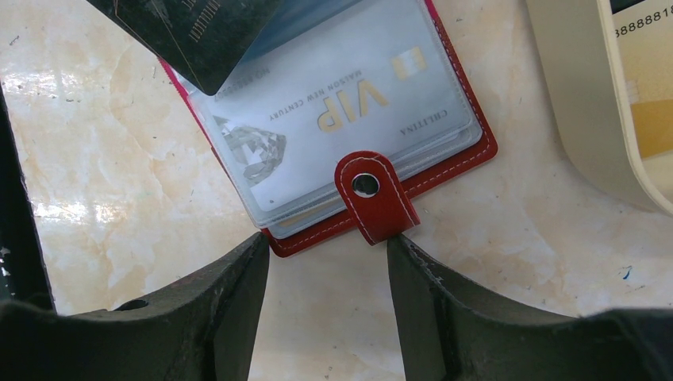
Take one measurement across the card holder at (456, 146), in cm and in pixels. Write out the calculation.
True size ≈ 9.9 cm
Edge pixels: (221, 162), (456, 55)
Size in the image = √((456 - 221)² + (162 - 55)²) = 258 px
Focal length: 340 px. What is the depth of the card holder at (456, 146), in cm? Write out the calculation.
Distance = focal length × true size / size in the image = 340 × 9.9 / 258 = 13.0 cm
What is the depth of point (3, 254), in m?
0.169
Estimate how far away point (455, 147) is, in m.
0.129
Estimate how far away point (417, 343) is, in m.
0.100
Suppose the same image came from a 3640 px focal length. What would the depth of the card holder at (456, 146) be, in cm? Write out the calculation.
Distance = focal length × true size / size in the image = 3640 × 9.9 / 258 = 139.7 cm
